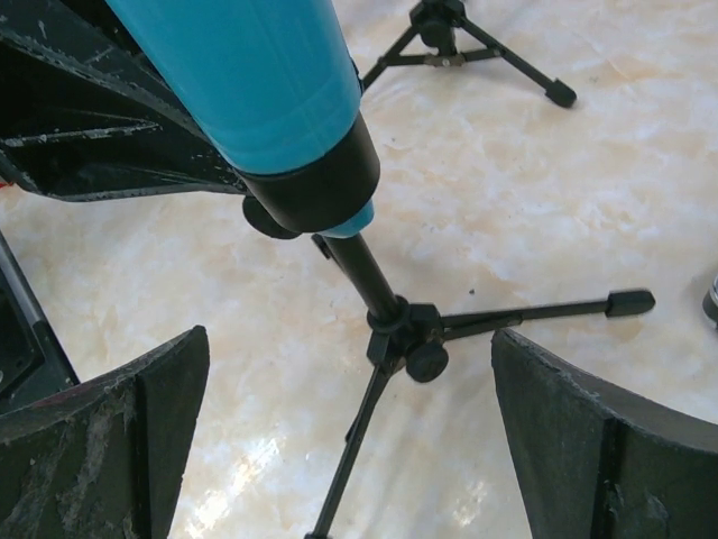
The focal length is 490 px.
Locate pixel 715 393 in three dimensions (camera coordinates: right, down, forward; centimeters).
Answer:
(18.1, 6.3, 24.2)

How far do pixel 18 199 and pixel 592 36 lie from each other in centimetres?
60.3

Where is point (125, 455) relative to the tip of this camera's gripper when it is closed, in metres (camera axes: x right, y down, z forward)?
(-0.043, 0.015, -0.054)

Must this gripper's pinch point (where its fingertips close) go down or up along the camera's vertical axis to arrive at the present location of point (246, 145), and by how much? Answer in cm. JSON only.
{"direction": "up", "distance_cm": 4.4}

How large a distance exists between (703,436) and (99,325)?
16.89 inches

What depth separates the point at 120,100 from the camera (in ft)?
0.425

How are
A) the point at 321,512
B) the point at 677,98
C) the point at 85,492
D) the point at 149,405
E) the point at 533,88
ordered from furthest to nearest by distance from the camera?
the point at 533,88 > the point at 677,98 > the point at 321,512 > the point at 149,405 > the point at 85,492

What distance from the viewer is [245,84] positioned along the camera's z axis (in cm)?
7.7

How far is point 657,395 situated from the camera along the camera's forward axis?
25.0 cm

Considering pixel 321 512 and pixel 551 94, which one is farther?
pixel 551 94

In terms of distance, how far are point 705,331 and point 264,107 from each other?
27.6 cm

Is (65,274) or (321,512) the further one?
(65,274)

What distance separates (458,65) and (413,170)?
0.117m

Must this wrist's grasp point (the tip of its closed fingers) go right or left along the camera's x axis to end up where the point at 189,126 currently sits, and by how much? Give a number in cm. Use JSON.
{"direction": "left", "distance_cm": 4.1}

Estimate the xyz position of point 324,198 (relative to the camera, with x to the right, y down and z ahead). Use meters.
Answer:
(-0.007, -0.015, 0.100)

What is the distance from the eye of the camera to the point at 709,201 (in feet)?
0.958

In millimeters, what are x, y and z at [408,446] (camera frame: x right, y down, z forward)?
(29, 102, 278)

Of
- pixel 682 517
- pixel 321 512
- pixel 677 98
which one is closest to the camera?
pixel 682 517

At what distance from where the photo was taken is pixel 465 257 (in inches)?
12.85

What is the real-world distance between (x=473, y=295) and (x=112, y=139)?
229 millimetres

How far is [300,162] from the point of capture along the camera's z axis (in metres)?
0.091

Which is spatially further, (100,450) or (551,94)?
(551,94)

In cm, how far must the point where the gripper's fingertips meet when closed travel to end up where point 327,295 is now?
19.9

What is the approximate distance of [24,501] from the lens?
0.219ft

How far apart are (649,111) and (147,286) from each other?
0.408m

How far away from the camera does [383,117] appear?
1.379ft

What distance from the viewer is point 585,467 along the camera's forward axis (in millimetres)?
87
